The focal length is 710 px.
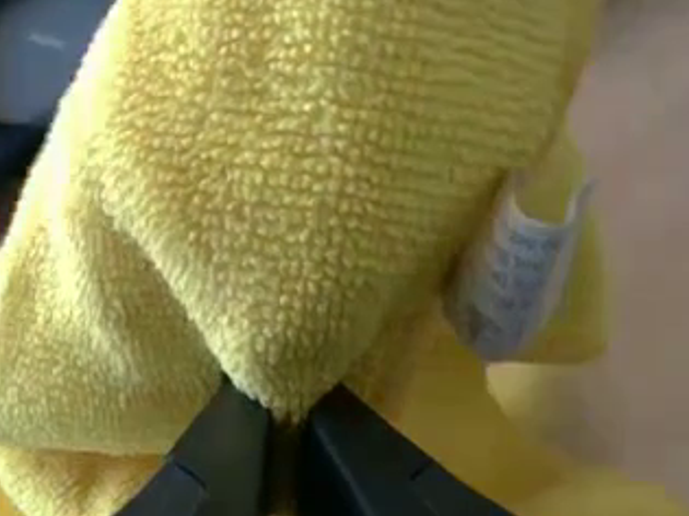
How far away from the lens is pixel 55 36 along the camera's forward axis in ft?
5.081

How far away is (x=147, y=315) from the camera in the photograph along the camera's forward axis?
100mm

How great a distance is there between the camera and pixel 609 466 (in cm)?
33.9

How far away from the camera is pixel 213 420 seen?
0.083 metres

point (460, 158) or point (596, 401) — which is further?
point (596, 401)

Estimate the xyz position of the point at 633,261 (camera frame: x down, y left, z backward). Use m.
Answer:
(0.002, -0.132, -0.360)

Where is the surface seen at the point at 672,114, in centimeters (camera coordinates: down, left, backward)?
(-6.8, -15.4, -37.5)

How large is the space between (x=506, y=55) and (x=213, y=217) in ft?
0.142

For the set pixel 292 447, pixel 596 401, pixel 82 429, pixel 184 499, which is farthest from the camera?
pixel 596 401

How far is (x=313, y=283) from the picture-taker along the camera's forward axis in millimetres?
90

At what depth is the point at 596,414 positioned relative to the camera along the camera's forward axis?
1.135 feet

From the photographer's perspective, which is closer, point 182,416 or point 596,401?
point 182,416

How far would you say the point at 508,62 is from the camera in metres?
0.098

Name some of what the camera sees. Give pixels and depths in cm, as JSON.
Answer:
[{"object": "yellow towel", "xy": [320, 147], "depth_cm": 9.0}]

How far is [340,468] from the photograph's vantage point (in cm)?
7.3

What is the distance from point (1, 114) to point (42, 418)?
1641 millimetres

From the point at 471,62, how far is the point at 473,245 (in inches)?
0.96

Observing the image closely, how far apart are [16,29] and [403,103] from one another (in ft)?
5.788
